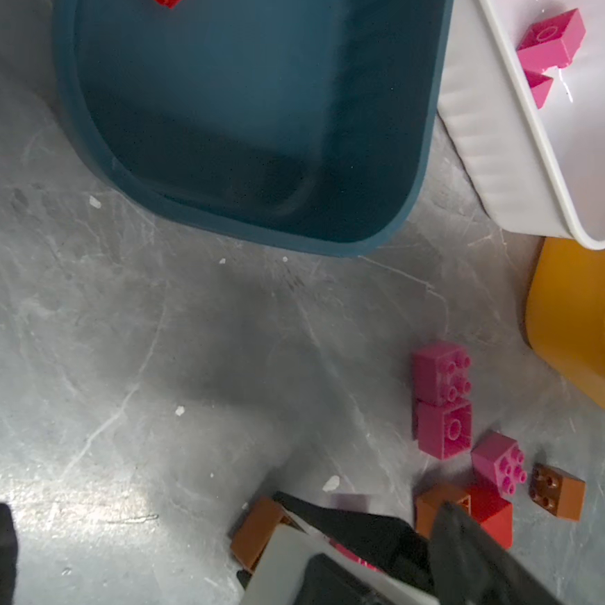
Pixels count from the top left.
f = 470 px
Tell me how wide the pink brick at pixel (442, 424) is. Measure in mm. 40
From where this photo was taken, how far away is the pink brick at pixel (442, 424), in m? 0.301
